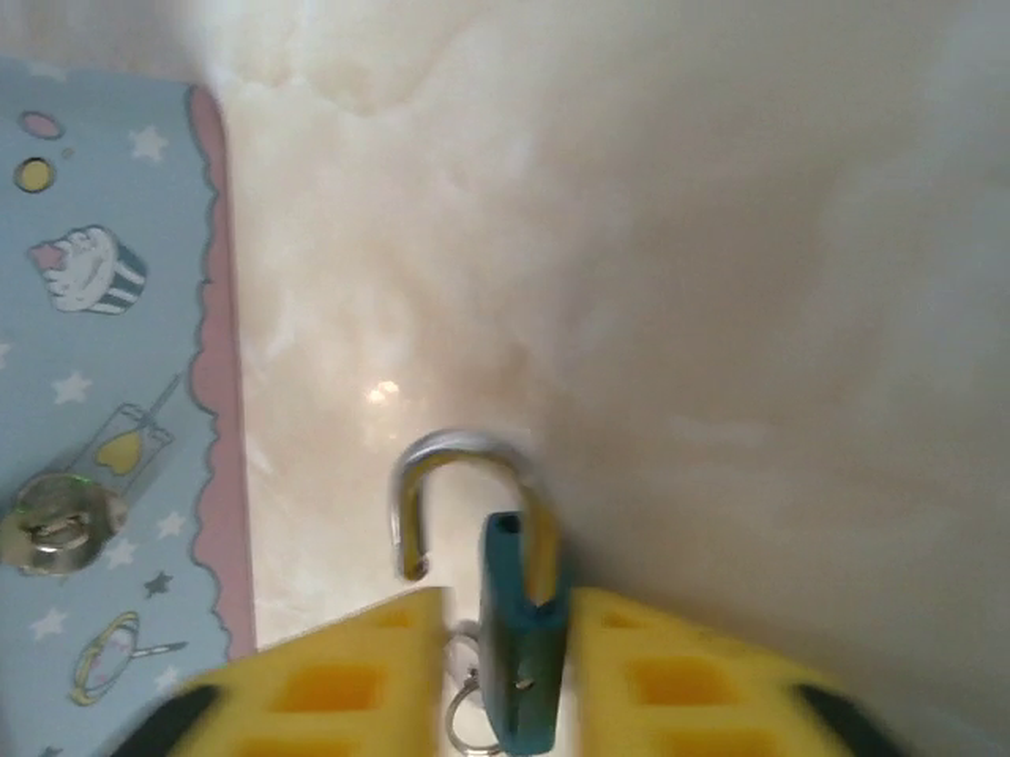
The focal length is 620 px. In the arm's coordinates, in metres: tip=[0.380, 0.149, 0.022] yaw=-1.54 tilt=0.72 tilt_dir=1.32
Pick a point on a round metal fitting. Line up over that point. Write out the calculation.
Round metal fitting: at (60, 522)
Where the gripper would land: (509, 619)
Error right in the picture ~ -0.085 m
Error up in the picture ~ 0.001 m
Picture right, in the arm's axes = (cos(yaw), sin(yaw)) = (cos(-1.54), sin(-1.54)) = (0.031, -1.000)
Picture up, in the arm's axes = (-sin(yaw), cos(yaw)) = (1.000, 0.031)
Move = error right * picture right + error up * picture up = -0.085 * (0.031, -1.000) + 0.001 * (1.000, 0.031) = (-0.002, 0.085) m
New position = tip + move = (0.380, 0.149) + (-0.002, 0.085) = (0.378, 0.234) m
Length of the move = sqrt((-0.002)**2 + 0.085**2) = 0.085 m
Lined up before moving (within 0.02 m)? 0.085 >= 0.02, so no
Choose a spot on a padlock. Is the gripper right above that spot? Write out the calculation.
Padlock: at (518, 631)
Where the gripper would land: (509, 619)
Error right in the picture ~ 0.007 m
Error up in the picture ~ 0.004 m
Picture right, in the arm's axes = (cos(yaw), sin(yaw)) = (cos(-1.54), sin(-1.54)) = (0.031, -1.000)
Picture up, in the arm's axes = (-sin(yaw), cos(yaw)) = (1.000, 0.031)
Move = error right * picture right + error up * picture up = 0.007 * (0.031, -1.000) + 0.004 * (1.000, 0.031) = (0.004, -0.007) m
New position = tip + move = (0.380, 0.149) + (0.004, -0.007) = (0.384, 0.142) m
Length of the move = sqrt(0.004**2 + (-0.007)**2) = 0.008 m
Lined up (within 0.02 m)? 0.008 < 0.02, so yes
